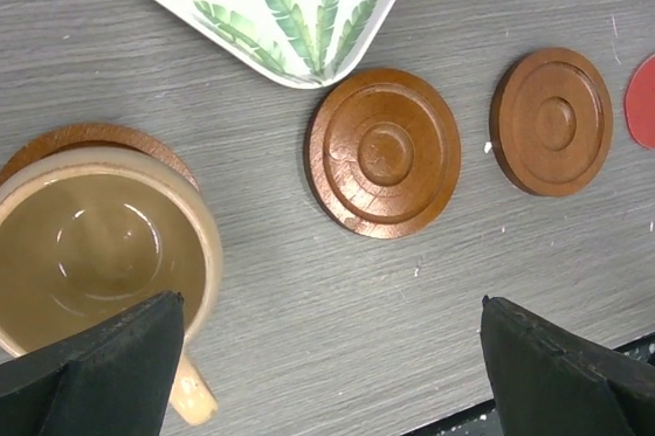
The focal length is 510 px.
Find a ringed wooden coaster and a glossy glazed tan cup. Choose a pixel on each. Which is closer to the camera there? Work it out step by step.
Ringed wooden coaster: pixel (381, 152), depth ≈ 32.8 cm
Glossy glazed tan cup: pixel (96, 234), depth ≈ 26.4 cm
Comparison: 26.4 < 32.8
Answer: glossy glazed tan cup
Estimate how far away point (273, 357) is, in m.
0.324
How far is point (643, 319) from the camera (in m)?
0.443
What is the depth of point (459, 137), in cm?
34.5
